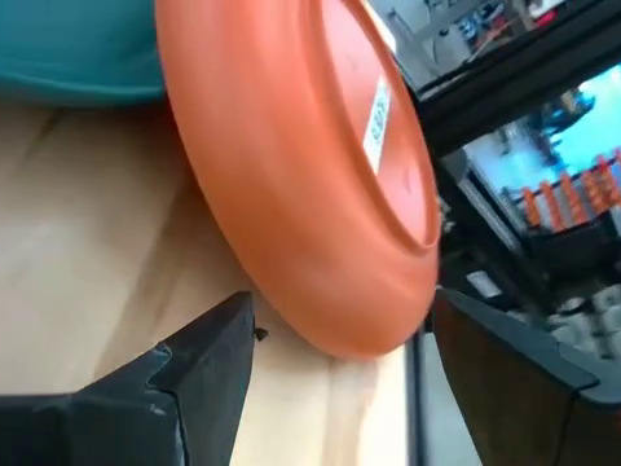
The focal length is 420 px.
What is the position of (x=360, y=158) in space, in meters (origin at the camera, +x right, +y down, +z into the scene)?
(0.016, -0.023, 0.133)

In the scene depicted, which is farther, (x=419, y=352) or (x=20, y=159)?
(x=419, y=352)

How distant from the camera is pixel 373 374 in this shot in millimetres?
169

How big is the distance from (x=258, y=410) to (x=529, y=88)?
0.255 meters

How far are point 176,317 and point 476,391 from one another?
7.6 centimetres

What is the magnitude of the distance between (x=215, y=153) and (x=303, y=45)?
4.0 cm

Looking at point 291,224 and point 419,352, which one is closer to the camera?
point 291,224

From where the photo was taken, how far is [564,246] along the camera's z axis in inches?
16.45

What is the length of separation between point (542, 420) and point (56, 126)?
123 mm

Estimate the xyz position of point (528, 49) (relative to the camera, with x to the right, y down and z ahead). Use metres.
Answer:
(0.134, -0.113, 0.259)

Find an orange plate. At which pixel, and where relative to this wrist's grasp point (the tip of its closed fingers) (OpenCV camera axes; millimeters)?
[315,168], offset (-7, -38, 7)

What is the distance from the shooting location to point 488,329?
0.080 m

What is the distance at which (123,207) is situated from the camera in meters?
0.112

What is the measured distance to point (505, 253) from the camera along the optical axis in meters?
0.379

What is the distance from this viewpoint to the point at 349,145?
0.130 m

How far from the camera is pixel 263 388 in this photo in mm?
125

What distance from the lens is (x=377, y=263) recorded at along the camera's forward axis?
5.46 inches

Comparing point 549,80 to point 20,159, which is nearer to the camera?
point 20,159
